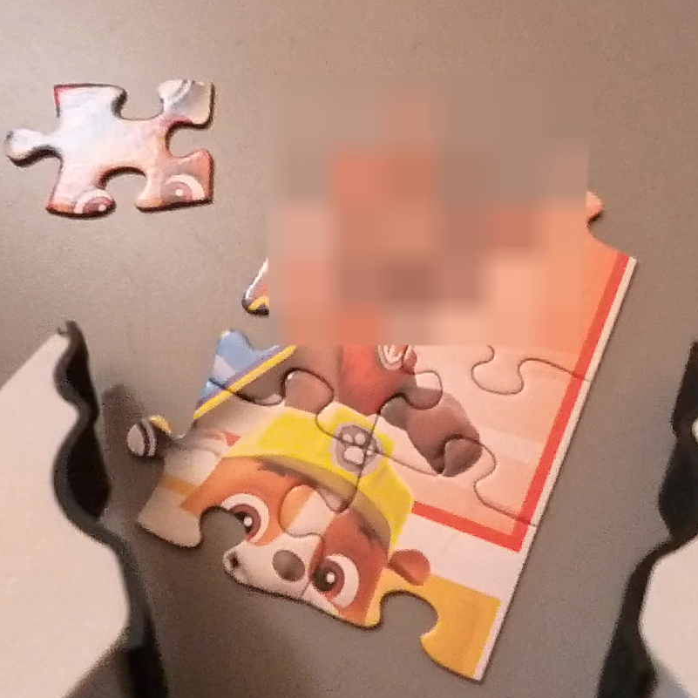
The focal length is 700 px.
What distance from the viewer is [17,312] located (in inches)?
6.47

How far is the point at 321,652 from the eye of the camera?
0.138 m

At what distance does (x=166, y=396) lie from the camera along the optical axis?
0.156 m

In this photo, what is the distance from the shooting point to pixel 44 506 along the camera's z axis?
0.087m

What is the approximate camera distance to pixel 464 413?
0.151 metres

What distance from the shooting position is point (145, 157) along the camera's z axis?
17.5 centimetres

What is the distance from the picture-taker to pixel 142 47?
18.6cm

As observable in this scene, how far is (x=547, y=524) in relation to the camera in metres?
0.143

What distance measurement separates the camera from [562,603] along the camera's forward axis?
0.451ft
